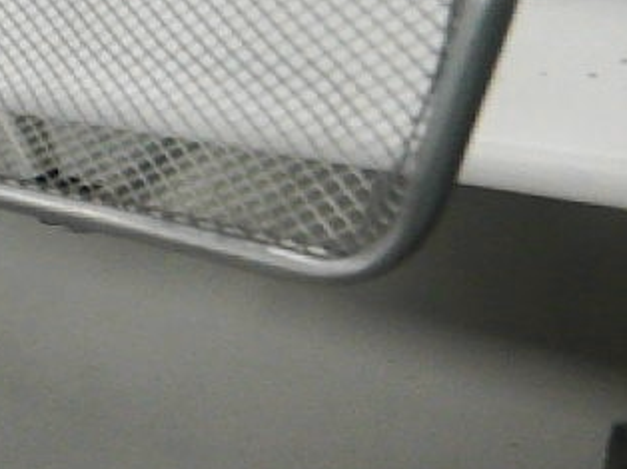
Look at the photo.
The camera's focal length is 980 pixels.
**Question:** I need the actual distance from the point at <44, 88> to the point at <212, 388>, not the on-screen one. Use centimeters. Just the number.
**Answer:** 85.5

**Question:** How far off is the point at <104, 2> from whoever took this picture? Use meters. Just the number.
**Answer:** 0.328

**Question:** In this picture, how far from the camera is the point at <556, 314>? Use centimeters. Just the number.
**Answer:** 97.2

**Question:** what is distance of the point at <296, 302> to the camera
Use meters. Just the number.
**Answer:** 1.126

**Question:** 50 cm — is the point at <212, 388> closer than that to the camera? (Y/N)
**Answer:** N

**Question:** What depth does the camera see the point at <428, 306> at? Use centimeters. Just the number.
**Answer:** 104.4

